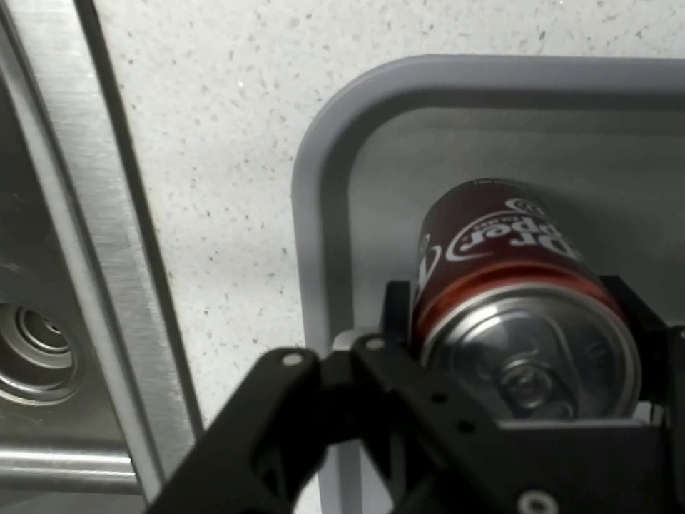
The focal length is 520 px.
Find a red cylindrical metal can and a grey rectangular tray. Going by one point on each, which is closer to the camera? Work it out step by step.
Red cylindrical metal can: pixel (519, 325), depth ≈ 12.9 cm
Grey rectangular tray: pixel (646, 138), depth ≈ 20.6 cm
Depths: 12.9 < 20.6
Closer to the camera: red cylindrical metal can
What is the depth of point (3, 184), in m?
0.23
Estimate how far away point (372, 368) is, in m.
0.11
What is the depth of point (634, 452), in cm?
9.1
